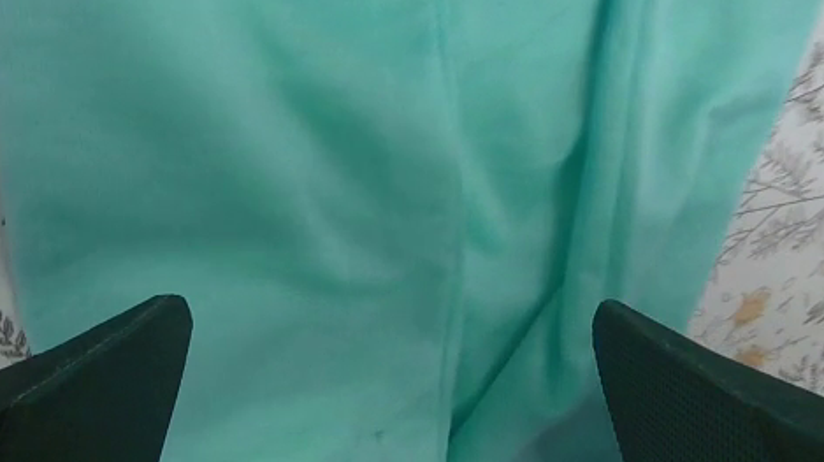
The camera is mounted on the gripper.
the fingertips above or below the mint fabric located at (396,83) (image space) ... below
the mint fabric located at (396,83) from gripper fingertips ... 3 inches
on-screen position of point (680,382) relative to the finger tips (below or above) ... below
